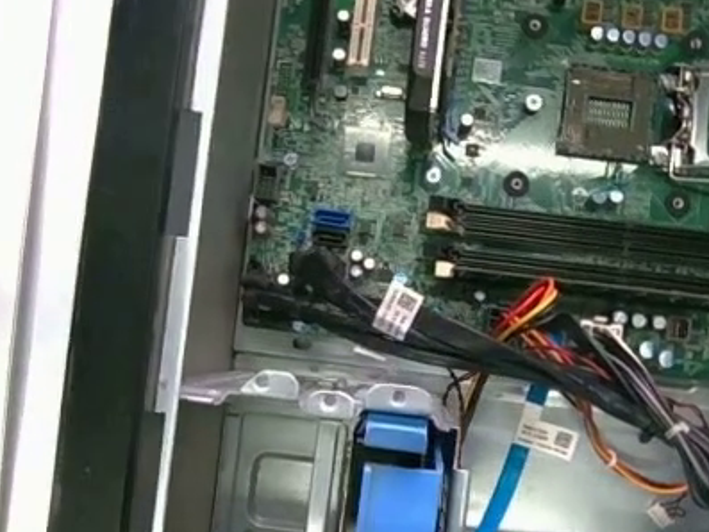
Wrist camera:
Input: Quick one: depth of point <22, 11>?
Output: Somewhere near 374 mm.
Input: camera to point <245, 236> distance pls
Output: Around 336 mm.
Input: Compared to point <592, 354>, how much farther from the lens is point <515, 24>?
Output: 68 mm, approximately.
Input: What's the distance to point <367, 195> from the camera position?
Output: Approximately 334 mm.
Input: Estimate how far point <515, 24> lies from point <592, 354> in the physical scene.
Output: Roughly 163 mm in a straight line.
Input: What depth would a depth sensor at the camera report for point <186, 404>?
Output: Roughly 188 mm from the viewpoint.
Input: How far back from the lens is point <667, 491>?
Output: Maybe 304 mm.
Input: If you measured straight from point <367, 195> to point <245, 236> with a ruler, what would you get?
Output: They're about 60 mm apart.
